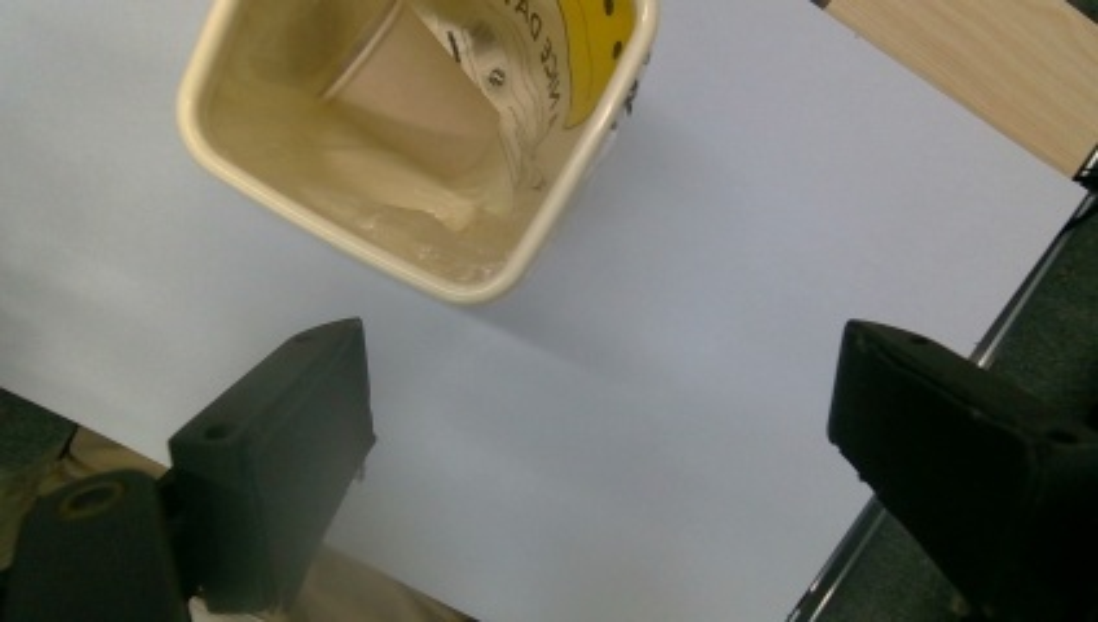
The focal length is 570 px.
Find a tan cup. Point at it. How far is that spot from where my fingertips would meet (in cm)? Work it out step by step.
Where the fingertips would meet: at (592, 343), depth ≈ 11.2 cm
Tan cup: at (405, 92), depth ≈ 28.6 cm
Ahead = object depth − fingertip depth = 28.6 − 11.2 = 17.4 cm
Right of the fingertips ≈ -8.1 cm
Down from the fingertips ≈ -11.8 cm
Straight-line distance = √(ahead² + right² + down²) = √(17.4² + (-8.1)² + (-11.8)²) = 22.5 cm
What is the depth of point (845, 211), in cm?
38.8
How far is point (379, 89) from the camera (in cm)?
27.9
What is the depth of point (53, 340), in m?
0.378
